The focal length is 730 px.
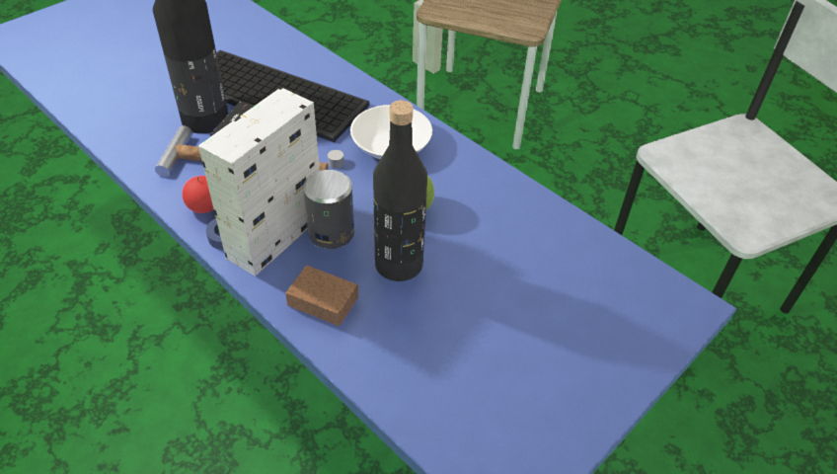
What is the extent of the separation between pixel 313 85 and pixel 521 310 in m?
0.644

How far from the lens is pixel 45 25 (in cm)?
159.5

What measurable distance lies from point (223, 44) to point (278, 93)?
22.56 inches

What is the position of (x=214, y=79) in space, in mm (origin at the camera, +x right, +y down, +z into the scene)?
(-361, -278, 1300)

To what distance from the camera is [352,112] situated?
1394 mm

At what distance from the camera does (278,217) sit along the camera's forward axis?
111.3cm

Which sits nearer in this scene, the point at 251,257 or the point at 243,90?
the point at 251,257

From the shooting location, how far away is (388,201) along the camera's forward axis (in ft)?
3.319

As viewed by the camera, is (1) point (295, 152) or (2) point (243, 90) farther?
(2) point (243, 90)

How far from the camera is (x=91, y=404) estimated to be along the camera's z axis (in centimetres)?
194.3

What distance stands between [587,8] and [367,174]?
2.490 m

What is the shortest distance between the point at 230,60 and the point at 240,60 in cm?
2.0

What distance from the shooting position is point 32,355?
80.30 inches

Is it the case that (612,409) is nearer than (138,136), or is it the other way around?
(612,409)

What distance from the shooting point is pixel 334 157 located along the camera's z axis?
1294mm

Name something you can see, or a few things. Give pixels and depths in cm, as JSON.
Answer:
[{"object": "can", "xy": [329, 208], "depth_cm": 110.1}]

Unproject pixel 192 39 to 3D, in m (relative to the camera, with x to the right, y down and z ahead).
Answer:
(-0.375, -0.329, 1.221)

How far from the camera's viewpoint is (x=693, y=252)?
238.2 centimetres
